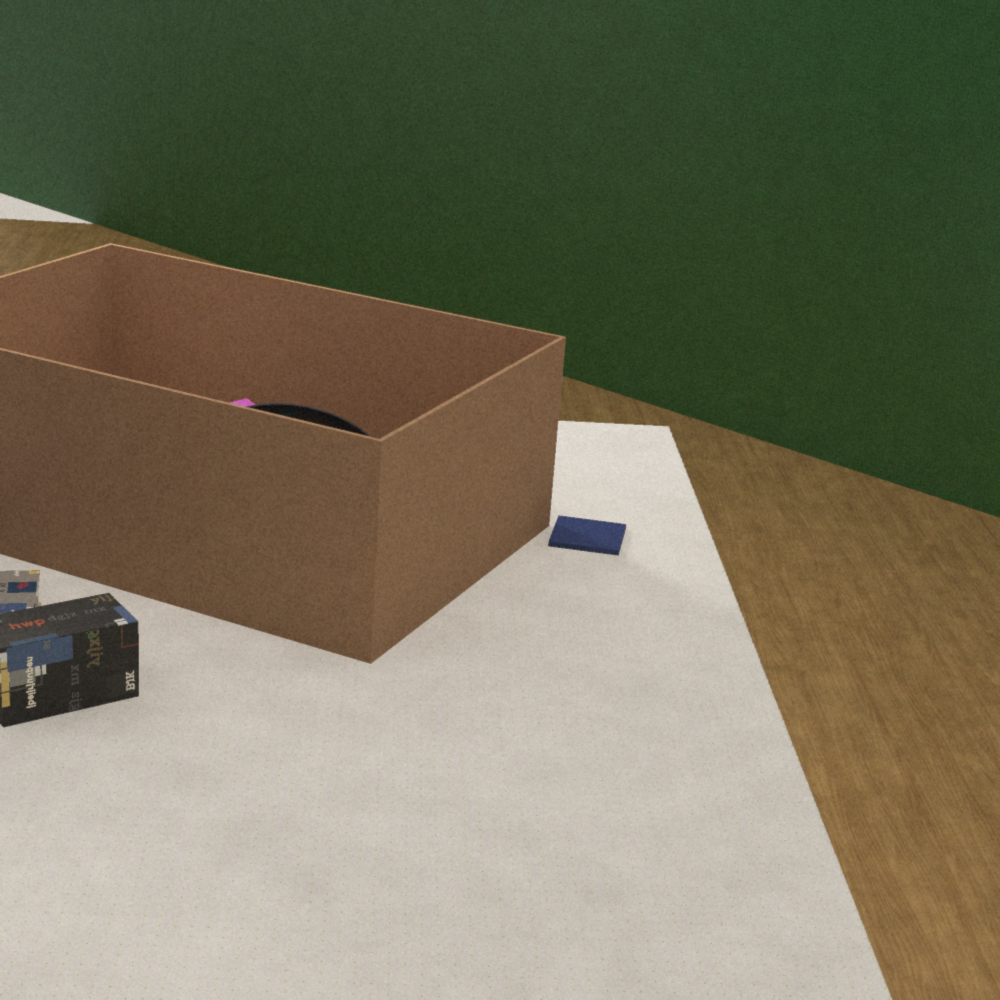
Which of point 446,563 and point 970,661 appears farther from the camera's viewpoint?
point 970,661

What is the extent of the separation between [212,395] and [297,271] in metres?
3.711

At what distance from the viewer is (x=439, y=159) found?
5.258m

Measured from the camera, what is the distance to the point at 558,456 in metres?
2.195

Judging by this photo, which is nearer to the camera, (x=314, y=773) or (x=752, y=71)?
(x=314, y=773)

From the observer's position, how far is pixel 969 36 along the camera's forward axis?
161.40 inches

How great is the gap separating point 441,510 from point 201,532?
0.229 m

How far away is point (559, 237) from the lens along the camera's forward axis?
5.033 meters

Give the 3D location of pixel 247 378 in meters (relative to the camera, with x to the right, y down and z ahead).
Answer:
(-0.298, -0.144, 2.102)

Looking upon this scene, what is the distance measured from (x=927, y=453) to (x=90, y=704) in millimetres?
3240

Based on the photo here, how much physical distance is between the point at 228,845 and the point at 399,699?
274mm

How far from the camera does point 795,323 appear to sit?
4593 mm

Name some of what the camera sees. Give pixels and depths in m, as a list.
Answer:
- tile [587,535]: 1.953 m

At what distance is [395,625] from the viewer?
1.679 metres

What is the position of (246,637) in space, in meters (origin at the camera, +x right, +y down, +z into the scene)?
(-0.240, 0.130, 1.682)

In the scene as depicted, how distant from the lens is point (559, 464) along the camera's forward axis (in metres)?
2.170

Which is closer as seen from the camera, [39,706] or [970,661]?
[39,706]

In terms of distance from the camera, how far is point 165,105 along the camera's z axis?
6.007m
